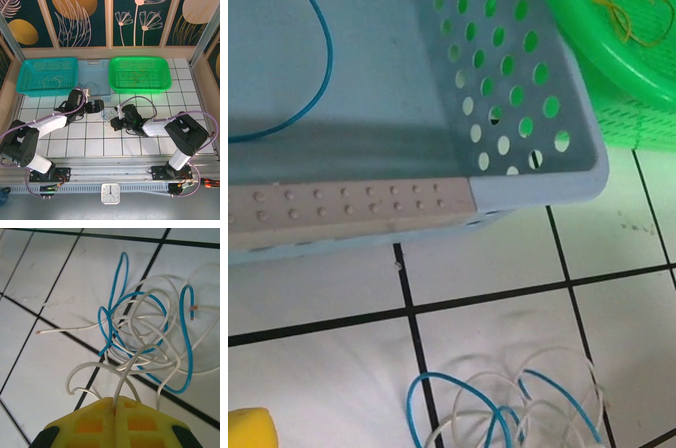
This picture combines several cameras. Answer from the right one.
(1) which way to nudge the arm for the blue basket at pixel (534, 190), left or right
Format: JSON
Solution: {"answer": "right"}
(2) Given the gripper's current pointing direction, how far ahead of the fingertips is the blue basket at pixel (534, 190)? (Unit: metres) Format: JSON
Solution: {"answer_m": 0.066}
